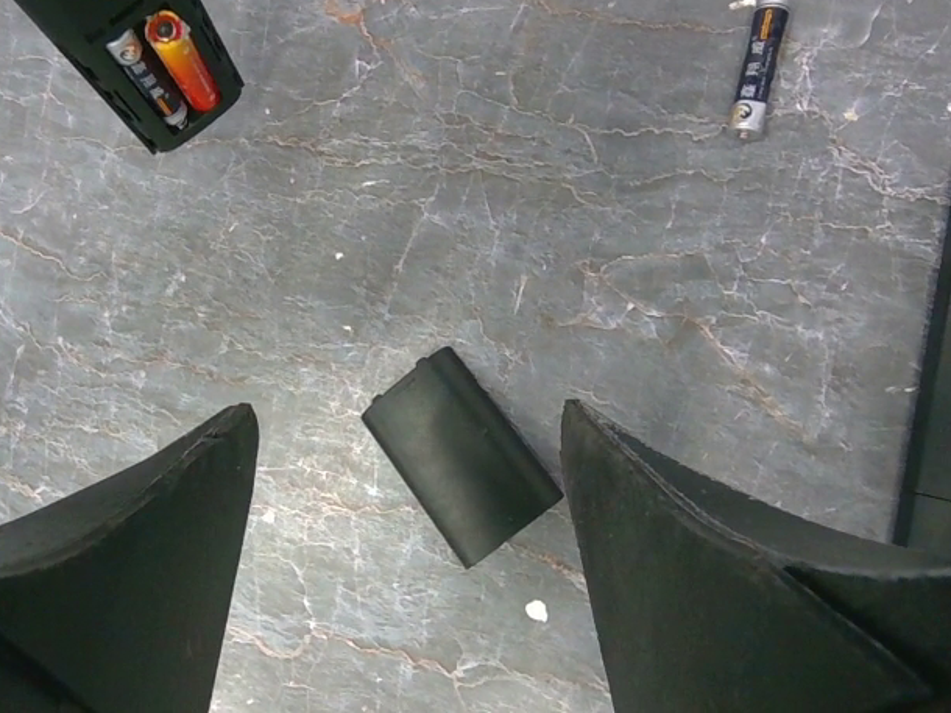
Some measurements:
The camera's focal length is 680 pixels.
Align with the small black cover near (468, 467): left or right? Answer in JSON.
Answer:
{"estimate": "right"}
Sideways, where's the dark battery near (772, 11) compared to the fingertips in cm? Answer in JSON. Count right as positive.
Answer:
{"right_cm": 10.9}
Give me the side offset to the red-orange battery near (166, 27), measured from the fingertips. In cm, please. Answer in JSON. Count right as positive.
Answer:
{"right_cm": -6.6}
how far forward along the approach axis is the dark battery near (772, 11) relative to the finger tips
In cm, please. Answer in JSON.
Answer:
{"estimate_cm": 12.0}
